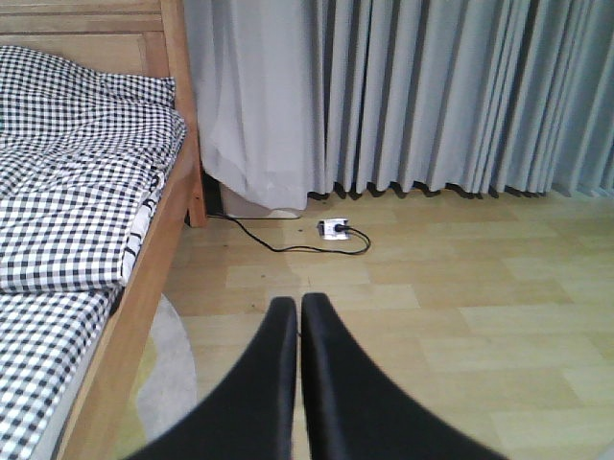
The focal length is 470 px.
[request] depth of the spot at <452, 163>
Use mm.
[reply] 2080 mm
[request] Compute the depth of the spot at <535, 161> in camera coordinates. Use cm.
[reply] 203.8 cm
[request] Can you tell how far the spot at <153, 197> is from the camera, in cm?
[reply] 110.1 cm
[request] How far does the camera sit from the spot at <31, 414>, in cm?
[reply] 61.9 cm
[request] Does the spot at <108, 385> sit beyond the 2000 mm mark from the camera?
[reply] No
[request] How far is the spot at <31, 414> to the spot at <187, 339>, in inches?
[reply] 29.9 in
